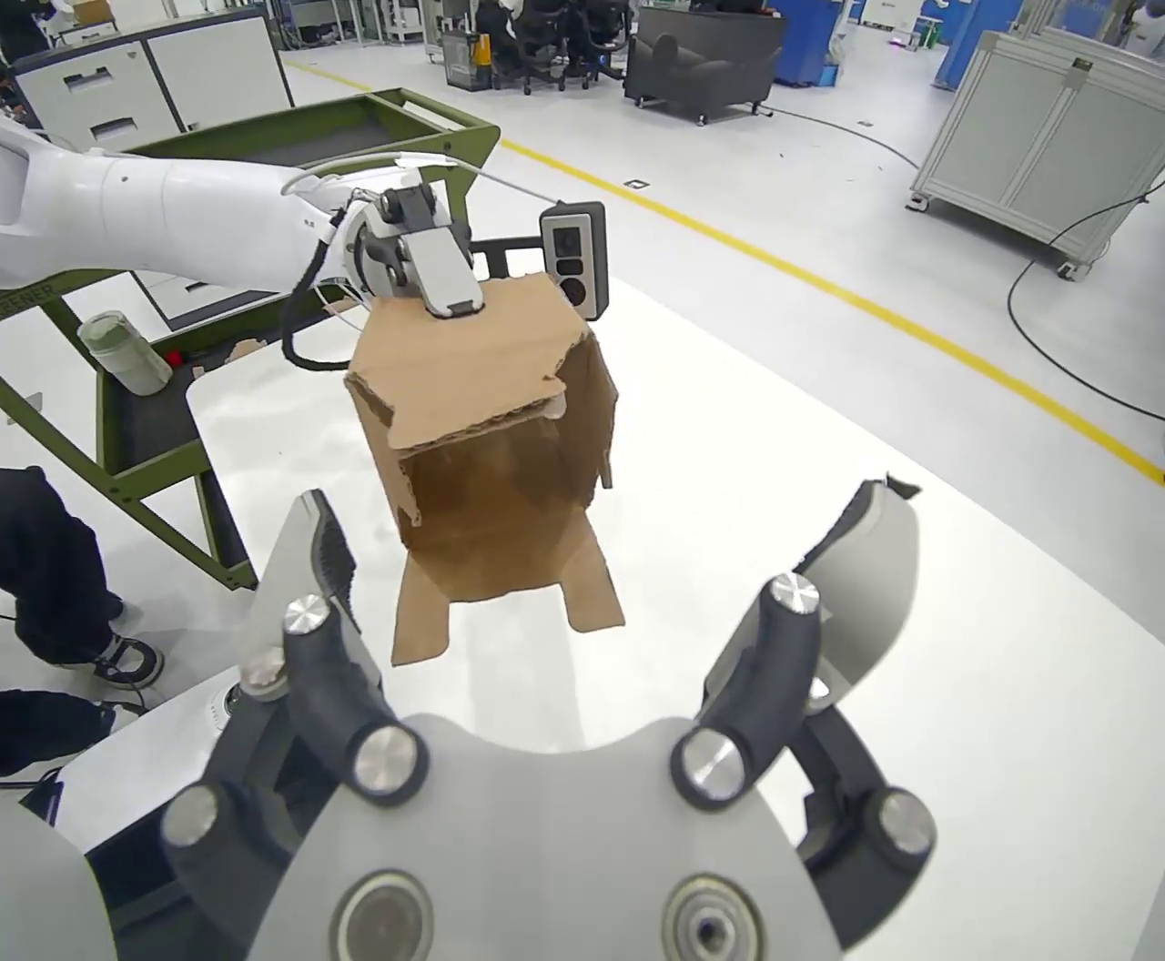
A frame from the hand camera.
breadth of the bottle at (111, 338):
7.6 centimetres
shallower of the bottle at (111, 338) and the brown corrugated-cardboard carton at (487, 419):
the brown corrugated-cardboard carton
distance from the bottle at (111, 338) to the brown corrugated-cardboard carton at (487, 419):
90.0 centimetres
